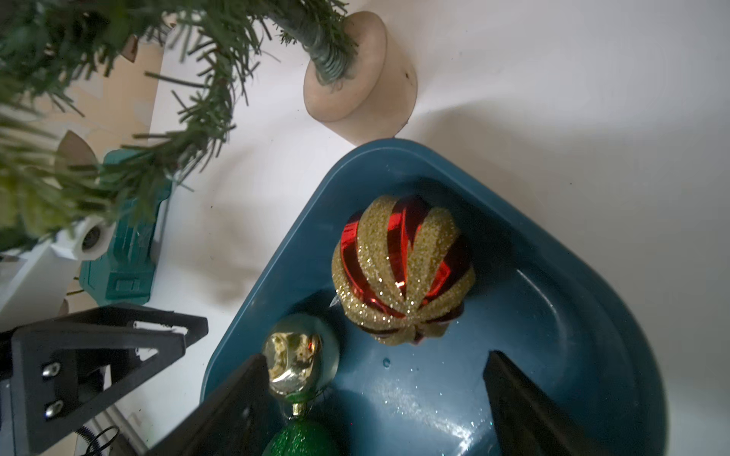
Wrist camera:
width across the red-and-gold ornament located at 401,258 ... 6.8 centimeters
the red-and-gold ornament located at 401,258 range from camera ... 11.7 centimeters
